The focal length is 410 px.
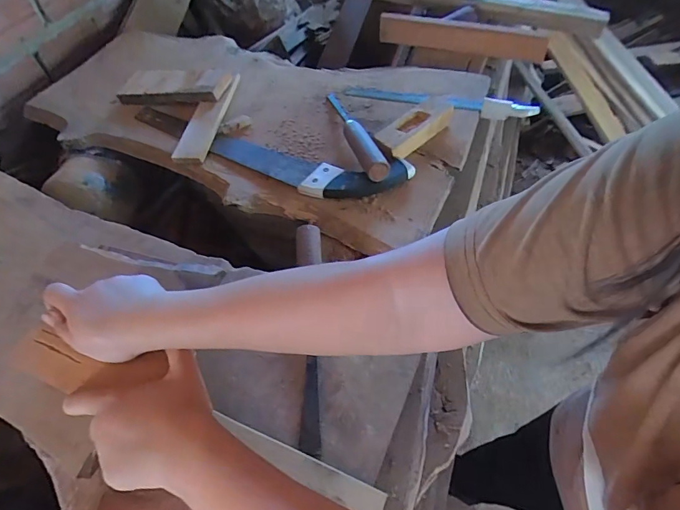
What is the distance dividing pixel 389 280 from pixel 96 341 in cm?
25.6

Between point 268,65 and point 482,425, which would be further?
point 482,425

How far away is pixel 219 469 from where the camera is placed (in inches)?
11.25

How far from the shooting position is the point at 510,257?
229mm

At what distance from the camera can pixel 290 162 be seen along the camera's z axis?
65.8 cm

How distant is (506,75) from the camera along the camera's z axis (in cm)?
94.5

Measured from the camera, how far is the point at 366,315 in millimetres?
279

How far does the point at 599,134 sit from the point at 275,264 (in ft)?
5.457

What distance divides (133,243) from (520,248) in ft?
1.745

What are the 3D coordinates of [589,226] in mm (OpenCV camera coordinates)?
(127, -14, 206)

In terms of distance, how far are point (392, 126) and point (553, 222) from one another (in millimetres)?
464

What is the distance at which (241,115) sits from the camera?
2.433 ft

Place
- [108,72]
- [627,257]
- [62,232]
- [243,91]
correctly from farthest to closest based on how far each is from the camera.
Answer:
[108,72], [243,91], [62,232], [627,257]

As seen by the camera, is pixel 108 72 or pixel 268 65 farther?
pixel 108 72

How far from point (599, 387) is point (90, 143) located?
2.820 feet

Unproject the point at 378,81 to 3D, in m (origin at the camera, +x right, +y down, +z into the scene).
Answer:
(0.072, -0.319, 0.762)

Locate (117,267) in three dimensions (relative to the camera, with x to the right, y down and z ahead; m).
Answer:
(-0.255, 0.014, 0.486)

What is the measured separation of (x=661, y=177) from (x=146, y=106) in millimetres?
831

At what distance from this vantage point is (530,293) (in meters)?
0.231

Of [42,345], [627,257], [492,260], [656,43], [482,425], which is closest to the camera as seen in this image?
[627,257]

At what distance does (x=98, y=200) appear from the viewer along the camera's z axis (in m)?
0.732

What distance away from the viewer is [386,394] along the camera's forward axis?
44.7 centimetres

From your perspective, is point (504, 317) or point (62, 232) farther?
point (62, 232)
